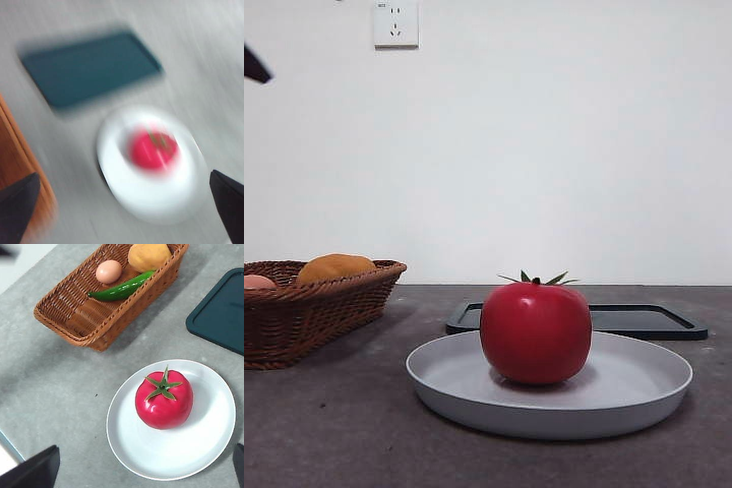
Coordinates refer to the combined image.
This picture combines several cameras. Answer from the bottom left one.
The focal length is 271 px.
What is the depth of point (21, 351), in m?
0.591
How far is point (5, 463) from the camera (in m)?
0.450
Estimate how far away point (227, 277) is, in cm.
49.8
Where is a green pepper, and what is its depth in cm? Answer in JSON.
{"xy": [123, 287], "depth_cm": 52.7}
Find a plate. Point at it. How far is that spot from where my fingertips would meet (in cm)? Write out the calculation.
Where the fingertips would meet: at (148, 452), depth ≈ 12.3 cm
Plate: at (190, 448), depth ≈ 36.4 cm
Ahead = object depth - fingertip depth = 36.4 - 12.3 = 24.1 cm
Right of the fingertips ≈ 5.7 cm
Down from the fingertips ≈ 5.2 cm
Total distance = √(ahead² + right² + down²) = √(24.1² + 5.7² + 5.2²) = 25.3 cm
